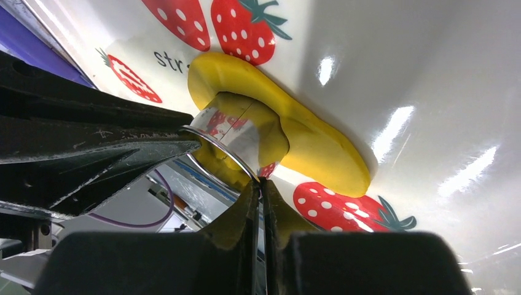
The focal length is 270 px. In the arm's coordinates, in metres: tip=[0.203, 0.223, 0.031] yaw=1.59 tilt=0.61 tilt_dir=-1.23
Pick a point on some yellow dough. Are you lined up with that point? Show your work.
Yellow dough: at (322, 156)
Going straight down, the gripper lands at: (274, 164)
Offset right in the picture: about 0.022 m
Offset up in the picture: about 0.018 m
Picture right, in the arm's axes = (cos(yaw), sin(yaw)) = (cos(1.59), sin(1.59)) = (-0.019, 1.000)
Picture up, in the arm's axes = (-sin(yaw), cos(yaw)) = (-1.000, -0.019)
Move = offset right * picture right + offset up * picture up = 0.022 * (-0.019, 1.000) + 0.018 * (-1.000, -0.019) = (-0.018, 0.022) m
Goal = tip + move = (0.203, 0.223) + (-0.018, 0.022) = (0.185, 0.245) m
Length of the move = sqrt((-0.018)^2 + 0.022^2) = 0.028 m
Lined up (within 0.02 m)? 0.028 >= 0.02, so no
